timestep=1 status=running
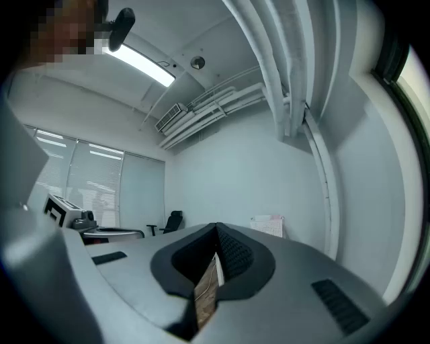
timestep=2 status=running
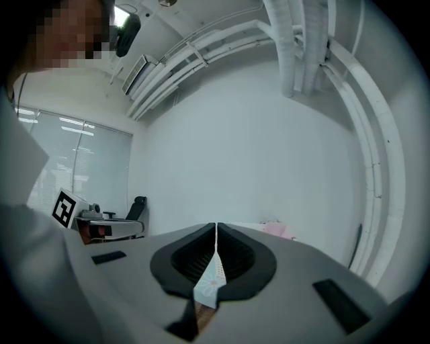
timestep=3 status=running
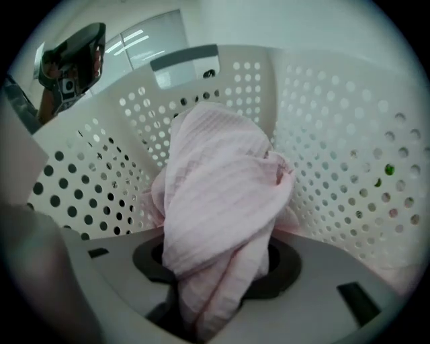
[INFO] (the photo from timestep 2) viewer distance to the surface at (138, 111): 1.6 metres
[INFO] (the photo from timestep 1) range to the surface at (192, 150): 2.5 metres
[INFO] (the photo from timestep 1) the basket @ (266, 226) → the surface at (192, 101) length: 2.4 metres
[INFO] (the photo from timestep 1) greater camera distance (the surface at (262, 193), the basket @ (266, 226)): The surface at (262, 193)
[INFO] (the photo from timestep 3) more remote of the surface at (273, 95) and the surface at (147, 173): The surface at (147, 173)
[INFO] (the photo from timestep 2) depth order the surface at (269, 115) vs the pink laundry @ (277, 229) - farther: The surface at (269, 115)
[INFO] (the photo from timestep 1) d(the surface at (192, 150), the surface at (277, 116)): 2.0 metres
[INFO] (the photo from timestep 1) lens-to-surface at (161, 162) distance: 2.6 metres
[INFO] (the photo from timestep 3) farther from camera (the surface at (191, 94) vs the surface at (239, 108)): The surface at (239, 108)
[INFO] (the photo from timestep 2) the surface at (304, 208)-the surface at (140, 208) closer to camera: The surface at (304, 208)
